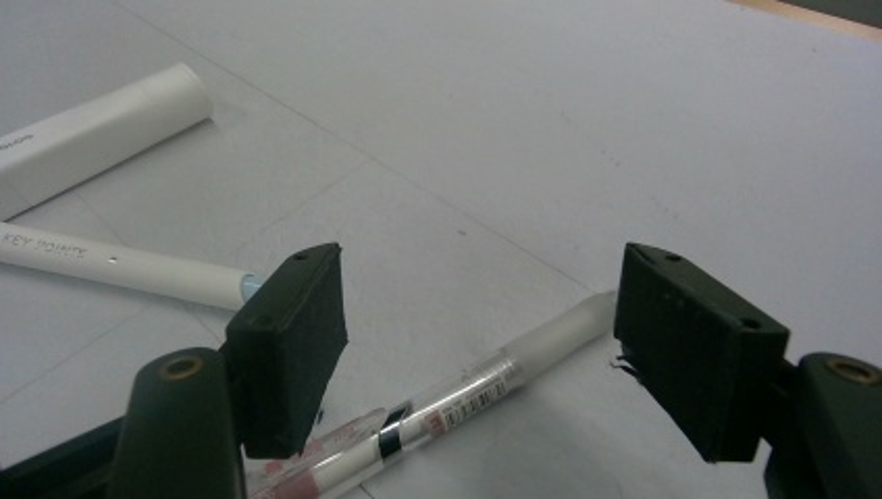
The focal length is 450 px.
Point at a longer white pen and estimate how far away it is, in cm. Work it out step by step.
Pixel: (188, 279)
Edge pixels: (124, 285), (131, 251)
Size in the image = sqrt((131 - 124)^2 + (285 - 251)^2) = 35 px
Physical size: about 1.1 cm
Distance from the camera = focal length * physical size / size in the image = 450 * 1.1 / 35 = 14.1 cm
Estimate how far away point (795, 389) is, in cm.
6.3
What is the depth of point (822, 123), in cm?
23.0
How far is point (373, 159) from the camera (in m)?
0.195
